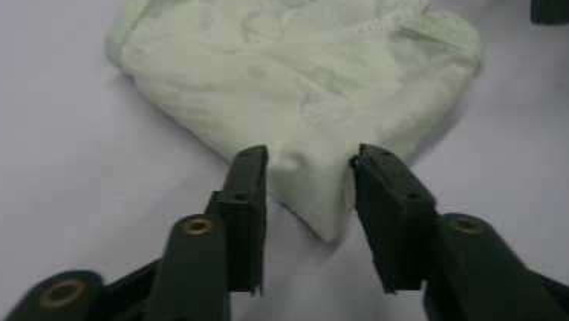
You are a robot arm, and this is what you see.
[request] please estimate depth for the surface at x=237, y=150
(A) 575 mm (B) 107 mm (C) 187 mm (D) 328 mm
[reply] (B)
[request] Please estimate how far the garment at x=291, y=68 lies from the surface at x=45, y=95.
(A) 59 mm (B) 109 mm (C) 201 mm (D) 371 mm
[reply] (B)
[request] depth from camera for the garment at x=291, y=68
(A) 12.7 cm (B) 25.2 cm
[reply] (A)
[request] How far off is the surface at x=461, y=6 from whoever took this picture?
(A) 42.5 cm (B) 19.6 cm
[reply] (B)
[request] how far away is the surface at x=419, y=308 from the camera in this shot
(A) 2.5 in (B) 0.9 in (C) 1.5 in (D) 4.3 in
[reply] (D)
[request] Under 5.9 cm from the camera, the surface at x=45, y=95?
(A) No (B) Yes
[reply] (A)
